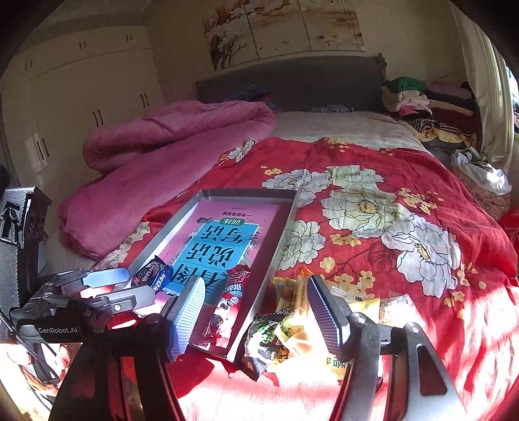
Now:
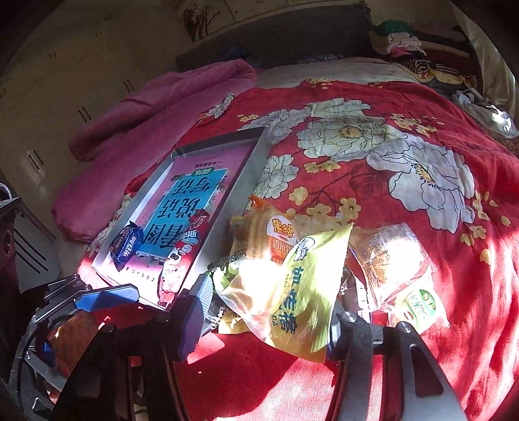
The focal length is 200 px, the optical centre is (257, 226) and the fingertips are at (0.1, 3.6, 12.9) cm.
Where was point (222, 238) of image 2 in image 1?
[263, 294]
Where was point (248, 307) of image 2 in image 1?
[306, 353]
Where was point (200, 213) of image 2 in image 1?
[242, 268]
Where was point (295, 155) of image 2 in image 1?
[322, 224]
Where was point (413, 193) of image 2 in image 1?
[413, 269]
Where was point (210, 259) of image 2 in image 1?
[255, 312]
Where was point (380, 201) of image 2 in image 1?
[389, 274]
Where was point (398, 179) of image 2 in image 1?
[404, 257]
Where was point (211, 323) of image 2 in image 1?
[266, 364]
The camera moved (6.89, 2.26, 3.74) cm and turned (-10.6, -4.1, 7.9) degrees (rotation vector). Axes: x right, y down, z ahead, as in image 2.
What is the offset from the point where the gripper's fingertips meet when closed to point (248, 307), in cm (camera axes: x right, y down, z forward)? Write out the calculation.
Match in image 1: (306, 353)
Lens distortion: too large to triangulate
Depth: about 11.1 cm
Right of the camera: about -0.5 cm
Down from the camera: about 4.8 cm
From the fingertips = (right, down, depth) - fingertips = (-0.5, 4.8, 11.1) - (0.1, 3.6, 12.9) = (-0.6, 1.2, -1.8) cm
Between the fingers? yes
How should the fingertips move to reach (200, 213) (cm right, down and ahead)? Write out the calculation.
Match in image 1: (242, 268)
Lens distortion: small
Corrected for the turn = (242, 268) rotated by (10.6, 4.1, -7.9) degrees = (260, 231)
Disparity in x = 260 - 200 = 60 px
Pixels from centre = 260 - 257 = 3 px
Depth = (focal length * move right - pixels from centre * move ahead) / disparity = (200 * 6.89 - 3 * 3.74) / 60 = (1378 - 11.22) / 60 = 1366.78 / 60 = 22.8 cm
Right of the camera: about -6.6 cm
Down from the camera: about -1.6 cm
From the fingertips = (right, down, depth) - fingertips = (-6.6, -1.6, 22.8) - (0.1, 3.6, 12.9) = (-6.7, -5.2, 9.9) cm
Between the fingers? no
